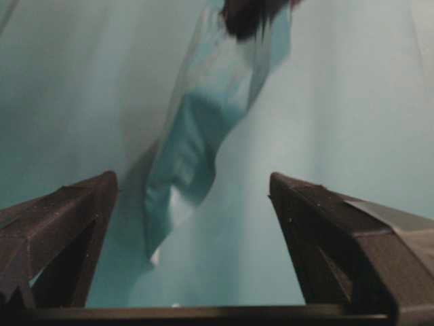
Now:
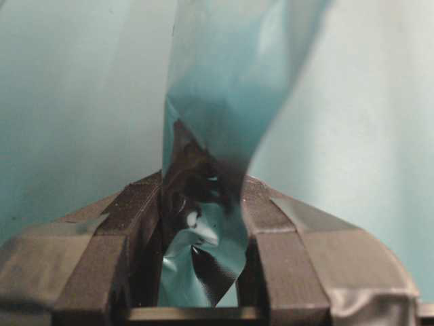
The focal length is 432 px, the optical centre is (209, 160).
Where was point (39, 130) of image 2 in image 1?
[82, 121]
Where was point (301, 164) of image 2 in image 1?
[248, 155]
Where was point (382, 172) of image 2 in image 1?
[300, 164]
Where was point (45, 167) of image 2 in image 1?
[85, 144]
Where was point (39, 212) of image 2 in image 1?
[82, 171]
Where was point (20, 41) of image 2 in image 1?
[68, 62]
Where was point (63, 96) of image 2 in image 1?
[97, 101]
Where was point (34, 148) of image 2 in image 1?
[78, 132]
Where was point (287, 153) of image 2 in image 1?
[240, 147]
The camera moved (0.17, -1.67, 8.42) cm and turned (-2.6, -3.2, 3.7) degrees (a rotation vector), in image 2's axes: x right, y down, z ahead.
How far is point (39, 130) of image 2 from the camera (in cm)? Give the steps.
In image 1: (82, 121)
Lens distortion: small
With the camera's turn undone = (82, 121) rotated by (2.6, 3.2, -3.7) degrees = (104, 109)
Parallax in x = 104 - 39 = 65 px
Pixels from centre = 104 - 209 = -105 px
Depth = (focal length · move right - pixels from centre · move ahead) / parallax = (432 · 0.17 - (-105) · 8.42) / 65 = (73.44 - (-884.1)) / 65 = 957.54 / 65 = 14.7 cm
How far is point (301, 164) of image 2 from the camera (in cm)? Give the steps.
In image 1: (248, 155)
Lens distortion: small
With the camera's turn undone = (248, 155) rotated by (2.6, 3.2, -3.7) degrees = (272, 132)
Parallax in y = 132 - 164 = -32 px
Pixels from centre = 132 - 160 = -28 px
Depth = (focal length · move down - pixels from centre · move ahead) / parallax = (432 · (-1.67) - (-28) · 8.42) / (-32) = (-721.44 - (-235.76)) / (-32) = -485.68 / (-32) = 15.2 cm
